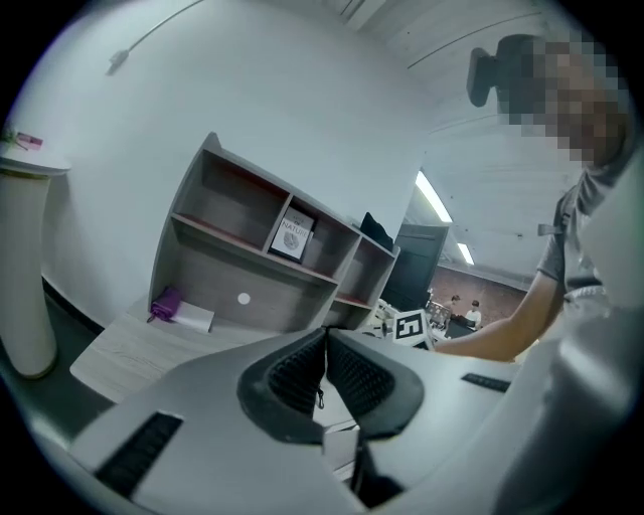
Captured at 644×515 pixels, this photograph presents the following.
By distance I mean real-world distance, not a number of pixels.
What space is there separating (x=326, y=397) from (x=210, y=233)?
0.64 metres

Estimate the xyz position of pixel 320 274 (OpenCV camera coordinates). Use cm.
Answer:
(-1.5, 6.7, 58.8)

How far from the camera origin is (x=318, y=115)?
53.1 centimetres

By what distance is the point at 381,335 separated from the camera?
28.2 centimetres

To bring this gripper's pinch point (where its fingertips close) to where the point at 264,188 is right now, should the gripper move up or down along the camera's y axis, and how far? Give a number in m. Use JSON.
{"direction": "up", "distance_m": 0.305}

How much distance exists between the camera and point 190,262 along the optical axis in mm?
462

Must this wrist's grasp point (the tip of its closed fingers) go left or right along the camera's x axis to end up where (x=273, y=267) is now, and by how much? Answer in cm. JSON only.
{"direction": "left", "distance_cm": 21.5}

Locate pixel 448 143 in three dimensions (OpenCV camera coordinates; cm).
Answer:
(144.7, -133.1, 122.7)

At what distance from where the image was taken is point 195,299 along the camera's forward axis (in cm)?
49.2

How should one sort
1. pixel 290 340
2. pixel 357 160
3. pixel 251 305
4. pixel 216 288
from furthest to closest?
pixel 357 160, pixel 251 305, pixel 216 288, pixel 290 340

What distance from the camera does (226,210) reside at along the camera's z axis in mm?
483

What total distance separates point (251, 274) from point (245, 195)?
301 millimetres

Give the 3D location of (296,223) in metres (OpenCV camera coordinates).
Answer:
(-0.110, -0.130, 0.584)

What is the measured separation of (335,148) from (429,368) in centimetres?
76.9

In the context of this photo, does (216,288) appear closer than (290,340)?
No

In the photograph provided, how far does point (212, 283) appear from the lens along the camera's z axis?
51.2 cm

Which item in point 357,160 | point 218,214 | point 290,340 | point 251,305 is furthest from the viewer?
point 357,160

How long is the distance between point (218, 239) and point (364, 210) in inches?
25.98

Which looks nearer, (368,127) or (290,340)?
(290,340)

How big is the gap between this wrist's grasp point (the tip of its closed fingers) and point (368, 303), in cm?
70.3

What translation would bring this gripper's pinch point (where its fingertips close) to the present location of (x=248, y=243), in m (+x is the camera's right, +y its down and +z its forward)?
(-0.263, -0.097, 0.367)

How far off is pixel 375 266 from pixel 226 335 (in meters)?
0.76

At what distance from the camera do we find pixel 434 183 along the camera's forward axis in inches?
78.64

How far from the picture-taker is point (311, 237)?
24.47 inches

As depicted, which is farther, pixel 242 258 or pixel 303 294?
pixel 303 294

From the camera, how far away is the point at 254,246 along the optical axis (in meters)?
0.48

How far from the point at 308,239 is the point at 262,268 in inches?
8.61
